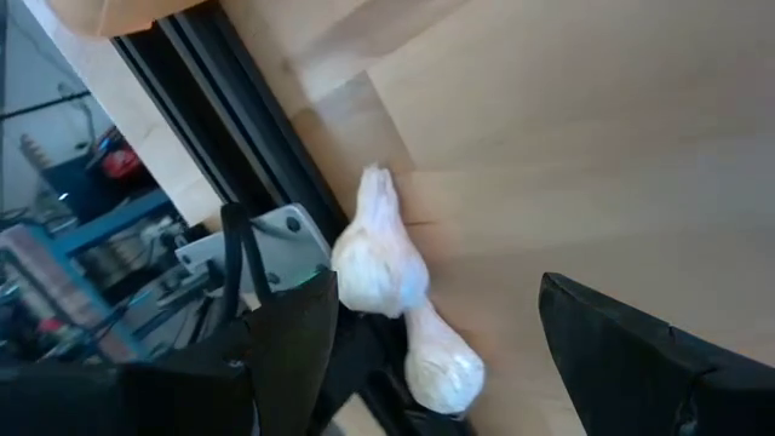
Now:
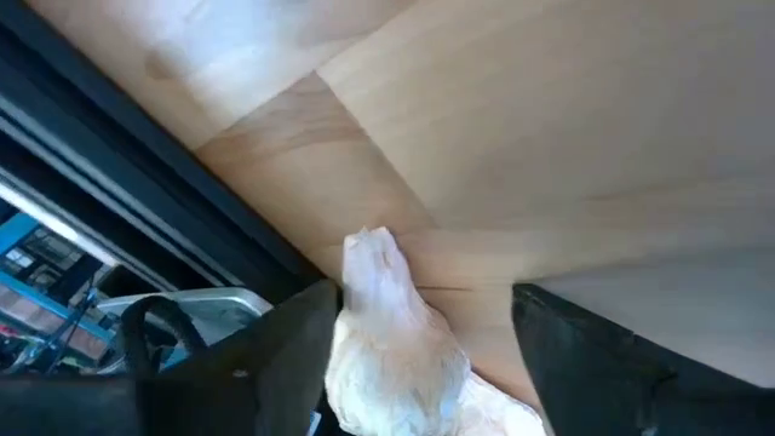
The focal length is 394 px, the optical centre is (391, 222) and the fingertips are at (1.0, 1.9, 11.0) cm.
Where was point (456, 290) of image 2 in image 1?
[427, 223]
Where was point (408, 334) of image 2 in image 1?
[390, 237]
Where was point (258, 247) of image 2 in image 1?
[309, 182]
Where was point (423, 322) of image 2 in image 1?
[400, 235]
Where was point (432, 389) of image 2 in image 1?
[398, 268]
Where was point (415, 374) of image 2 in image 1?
[389, 258]
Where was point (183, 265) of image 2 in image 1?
[264, 193]
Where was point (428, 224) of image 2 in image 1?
[413, 169]
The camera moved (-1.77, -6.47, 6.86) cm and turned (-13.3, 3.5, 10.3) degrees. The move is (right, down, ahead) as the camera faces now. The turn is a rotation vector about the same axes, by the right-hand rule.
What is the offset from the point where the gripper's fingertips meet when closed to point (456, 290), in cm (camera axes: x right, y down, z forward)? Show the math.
Match in image 1: (427, 223)
Lens distortion: small
Corrected for the turn = (427, 223) rotated by (13.3, -3.5, -10.3) degrees = (395, 126)
Parallax in y = 126 - 290 = -164 px
Pixels from centre = 126 - 222 = -96 px
Depth = (focal length * move down - pixels from centre * move ahead) / parallax = (394 * (-6.47) - (-96) * 6.86) / (-164) = (-2549.18 - (-658.56)) / (-164) = -1890.62 / (-164) = 11.5 cm
Right of the camera = (x - centre x) * depth / focal length = (456 - 391) * 11.5 / 394 = 1.9 cm
Down from the camera = (y - centre y) * depth / focal length = (290 - 222) * 11.5 / 394 = 2.0 cm
From the fingertips = (right, down, depth) - fingertips = (1.9, 2.0, 11.5) - (1.0, 1.9, 11.0) = (0.9, 0.1, 0.5) cm
Between the fingers? yes
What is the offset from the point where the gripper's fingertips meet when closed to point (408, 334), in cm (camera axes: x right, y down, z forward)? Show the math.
Match in image 1: (390, 237)
Lens distortion: small
Corrected for the turn = (390, 237) rotated by (13.3, -3.5, -10.3) degrees = (360, 147)
Parallax in y = 147 - 334 = -187 px
Pixels from centre = 147 - 222 = -75 px
Depth = (focal length * move down - pixels from centre * move ahead) / parallax = (394 * (-6.47) - (-75) * 6.86) / (-187) = (-2549.18 - (-514.5)) / (-187) = -2034.68 / (-187) = 10.9 cm
Right of the camera = (x - centre x) * depth / focal length = (408 - 391) * 10.9 / 394 = 0.5 cm
Down from the camera = (y - centre y) * depth / focal length = (334 - 222) * 10.9 / 394 = 3.1 cm
From the fingertips = (right, down, depth) - fingertips = (0.5, 3.1, 10.9) - (1.0, 1.9, 11.0) = (-0.5, 1.2, -0.1) cm
Between the fingers? maybe
